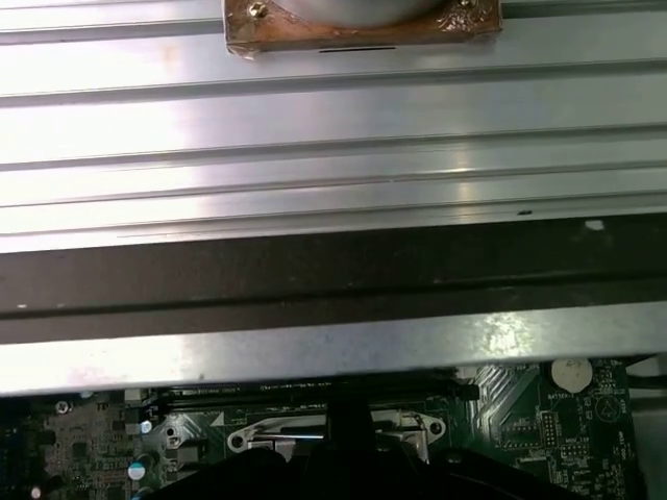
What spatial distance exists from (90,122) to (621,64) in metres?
0.311

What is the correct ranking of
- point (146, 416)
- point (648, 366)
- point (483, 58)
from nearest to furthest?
point (146, 416) < point (648, 366) < point (483, 58)

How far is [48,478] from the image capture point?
19.0cm

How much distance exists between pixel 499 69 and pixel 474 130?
1.58 inches

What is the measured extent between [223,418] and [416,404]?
0.301 feet

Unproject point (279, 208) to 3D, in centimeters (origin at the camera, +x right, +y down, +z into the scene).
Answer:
(-2.9, -2.6, 23.6)

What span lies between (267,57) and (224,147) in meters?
0.058

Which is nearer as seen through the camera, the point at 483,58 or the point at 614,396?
the point at 614,396

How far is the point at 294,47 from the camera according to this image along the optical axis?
0.235 m

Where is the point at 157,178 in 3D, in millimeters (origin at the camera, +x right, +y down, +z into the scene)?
(-99, -43, 234)

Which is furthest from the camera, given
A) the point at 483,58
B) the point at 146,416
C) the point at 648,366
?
the point at 483,58

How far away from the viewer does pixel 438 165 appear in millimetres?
238

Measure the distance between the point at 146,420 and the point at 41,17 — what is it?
0.233 metres

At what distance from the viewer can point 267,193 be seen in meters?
0.236

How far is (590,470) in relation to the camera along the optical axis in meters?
0.195

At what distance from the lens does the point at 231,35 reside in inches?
9.03

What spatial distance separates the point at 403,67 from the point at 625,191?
14.7cm

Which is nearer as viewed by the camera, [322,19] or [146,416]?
[146,416]

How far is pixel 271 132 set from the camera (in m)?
0.236

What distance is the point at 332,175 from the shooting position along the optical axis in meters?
0.237

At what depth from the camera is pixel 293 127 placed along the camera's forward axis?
0.236 meters

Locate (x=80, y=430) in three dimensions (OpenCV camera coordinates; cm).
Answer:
(-11.9, 8.4, 19.4)
